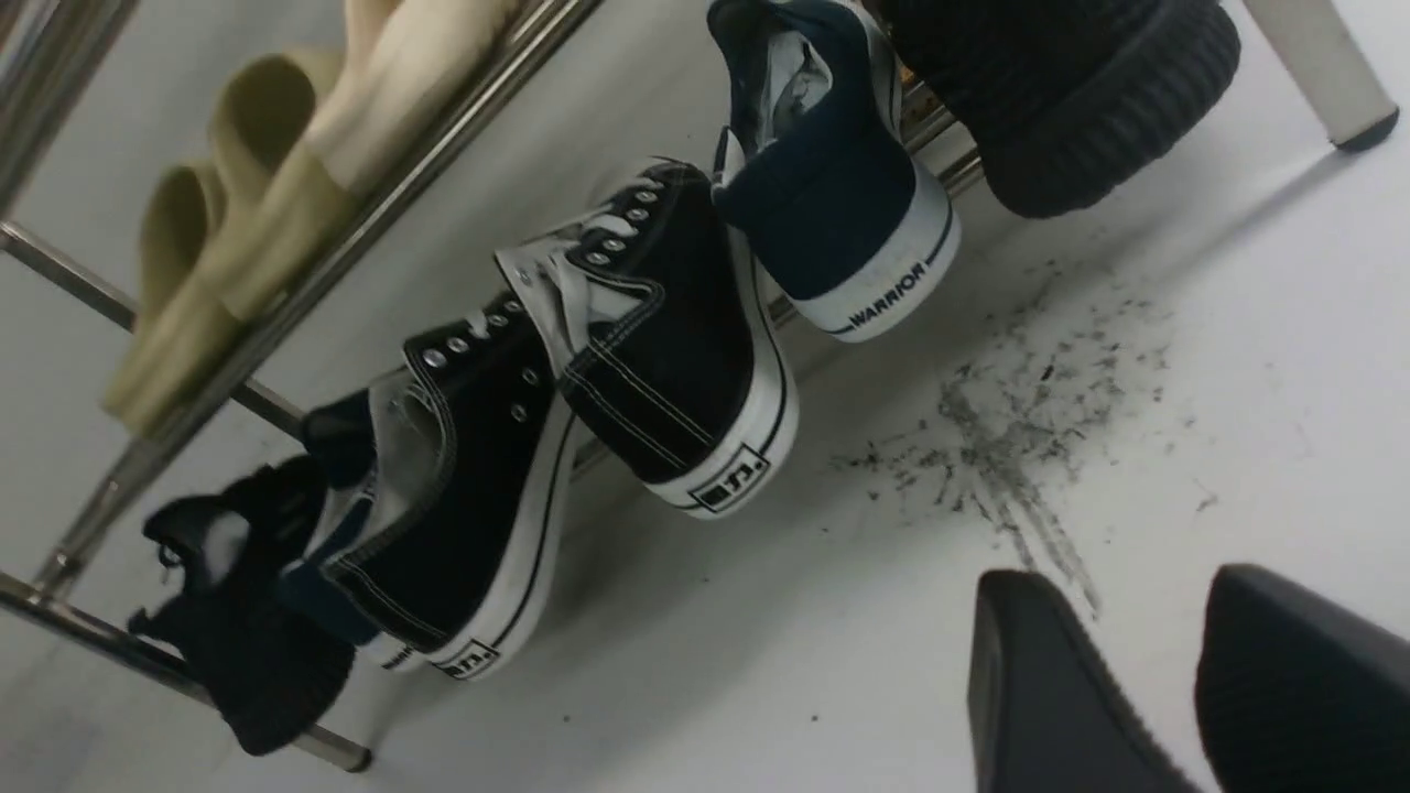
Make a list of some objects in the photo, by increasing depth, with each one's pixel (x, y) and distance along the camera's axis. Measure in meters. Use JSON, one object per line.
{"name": "black shoe", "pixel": [1063, 102], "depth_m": 0.296}
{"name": "navy blue sneaker", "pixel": [816, 173], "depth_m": 0.328}
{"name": "black shoe", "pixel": [651, 312], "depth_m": 0.370}
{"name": "beige shoe", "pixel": [407, 58], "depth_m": 0.387}
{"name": "beige shoe", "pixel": [281, 204], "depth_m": 0.430}
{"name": "black shoe", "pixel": [461, 455], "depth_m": 0.442}
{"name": "metal shoe rack", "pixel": [53, 49], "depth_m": 0.452}
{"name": "black shoe", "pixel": [271, 673], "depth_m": 0.544}
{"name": "beige shoe", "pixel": [185, 210], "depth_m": 0.571}

